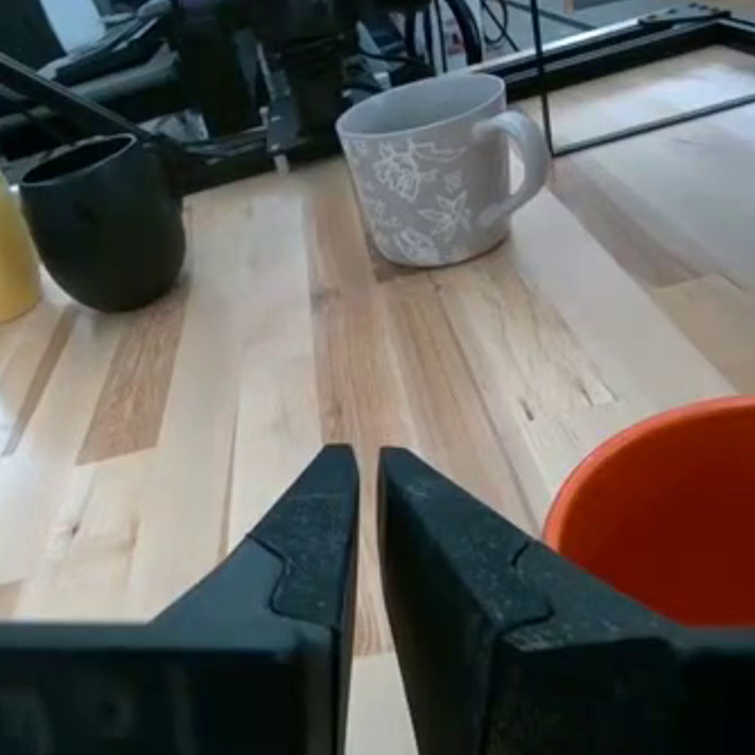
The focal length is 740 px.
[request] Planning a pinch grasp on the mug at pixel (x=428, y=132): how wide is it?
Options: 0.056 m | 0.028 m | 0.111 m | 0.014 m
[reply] 0.111 m
